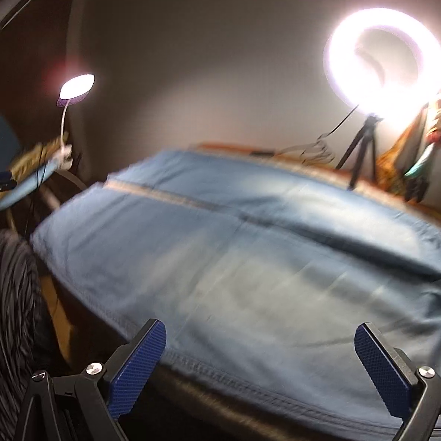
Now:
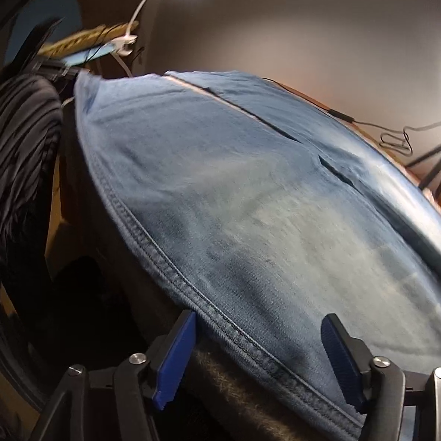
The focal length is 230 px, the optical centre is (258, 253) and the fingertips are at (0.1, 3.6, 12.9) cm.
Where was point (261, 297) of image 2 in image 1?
[209, 341]
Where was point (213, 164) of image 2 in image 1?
[162, 261]
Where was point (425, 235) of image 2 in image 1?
[347, 237]
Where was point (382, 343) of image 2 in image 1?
[316, 343]
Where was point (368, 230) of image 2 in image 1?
[289, 260]
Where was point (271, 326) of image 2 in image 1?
[218, 356]
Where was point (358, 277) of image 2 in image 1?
[283, 301]
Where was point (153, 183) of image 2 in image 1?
[128, 291]
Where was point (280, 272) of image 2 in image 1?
[219, 322]
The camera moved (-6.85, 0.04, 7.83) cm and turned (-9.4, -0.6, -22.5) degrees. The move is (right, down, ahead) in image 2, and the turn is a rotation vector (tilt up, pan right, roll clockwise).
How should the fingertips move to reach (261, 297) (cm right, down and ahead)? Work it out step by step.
In image 1: (209, 341)
Lens distortion: too large to triangulate
Estimated depth ≈ 14.0 cm
Right of the camera = (x - centre x) * depth / focal length = (261 - 258) * 14.0 / 230 = 0.2 cm
Down from the camera = (y - centre y) * depth / focal length = (297 - 253) * 14.0 / 230 = 2.7 cm
Offset = (right, down, depth) - fingertips = (0.2, 2.7, 14.0) - (0.1, 3.6, 12.9) = (0.1, -0.9, 1.1) cm
Would closing now pinch that exact spot? maybe
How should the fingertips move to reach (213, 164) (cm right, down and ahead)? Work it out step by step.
In image 1: (162, 261)
Lens distortion: too large to triangulate
Estimated depth ≈ 20.2 cm
Right of the camera ≈ -4.2 cm
Down from the camera ≈ -8.3 cm
Offset = (right, down, depth) - fingertips = (-4.2, -8.3, 20.2) - (0.1, 3.6, 12.9) = (-4.3, -11.9, 7.3) cm
Would closing now pinch that exact spot? no
